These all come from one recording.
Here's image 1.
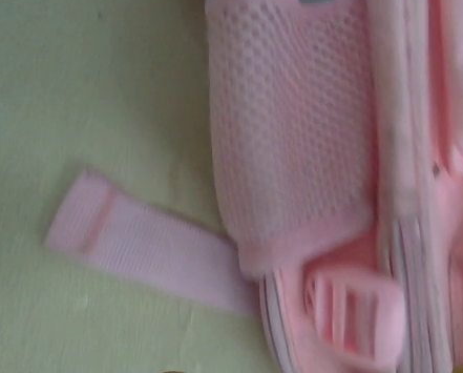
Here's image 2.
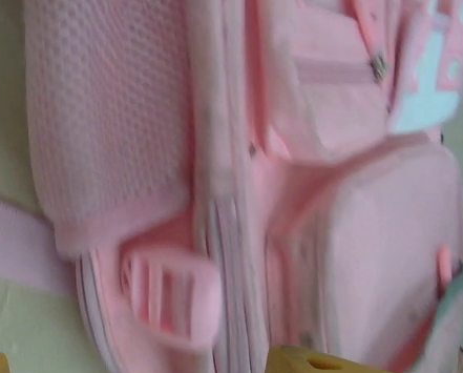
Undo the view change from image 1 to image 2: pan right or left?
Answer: Left
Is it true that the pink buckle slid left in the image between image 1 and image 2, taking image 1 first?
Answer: Yes
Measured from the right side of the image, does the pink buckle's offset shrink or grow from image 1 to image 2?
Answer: Grow
